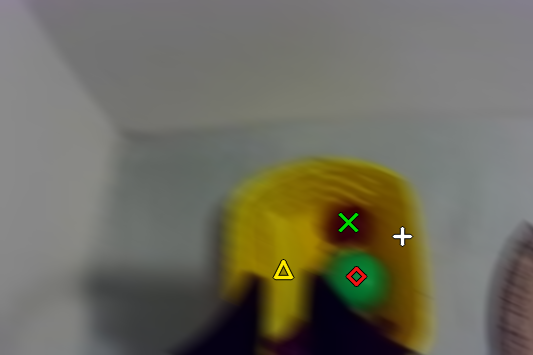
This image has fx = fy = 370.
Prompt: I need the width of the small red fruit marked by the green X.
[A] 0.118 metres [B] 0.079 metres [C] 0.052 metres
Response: [C] 0.052 metres

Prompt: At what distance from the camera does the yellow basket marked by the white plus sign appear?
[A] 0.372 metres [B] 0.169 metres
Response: [A] 0.372 metres

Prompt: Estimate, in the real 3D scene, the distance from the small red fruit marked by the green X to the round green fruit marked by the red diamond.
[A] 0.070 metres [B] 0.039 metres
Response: [A] 0.070 metres

